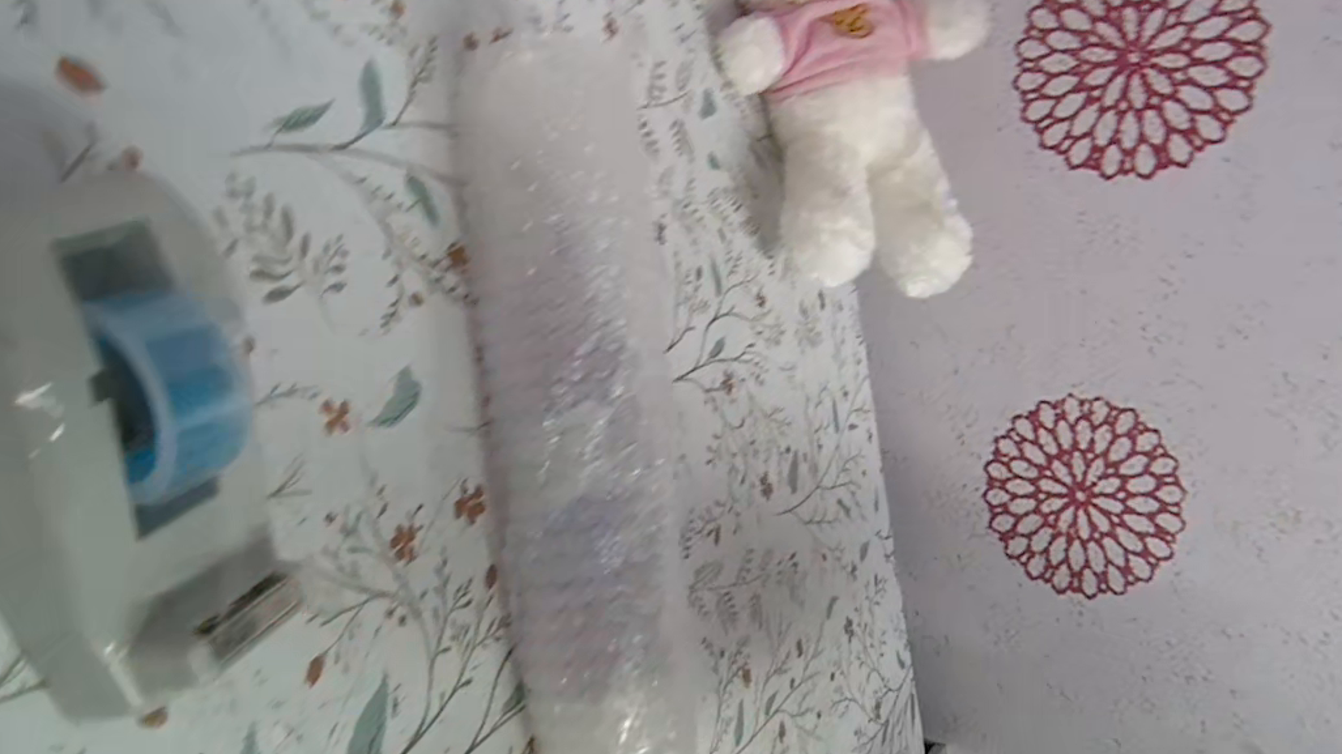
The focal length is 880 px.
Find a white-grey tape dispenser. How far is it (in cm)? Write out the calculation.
Position in the image: (82, 413)
Edge pixels: (9, 200), (141, 717)
Size in the image = √((141 - 9)² + (717 - 200)²) = 534 px
Physical size ≈ 10.8 cm
Depth = focal length × physical size / size in the image = 880 × 10.8 / 534 = 17.8 cm
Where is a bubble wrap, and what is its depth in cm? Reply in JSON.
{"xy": [578, 429], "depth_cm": 32.1}
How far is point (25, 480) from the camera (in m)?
0.179
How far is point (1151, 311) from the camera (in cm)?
79.0
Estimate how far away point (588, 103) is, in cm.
33.7
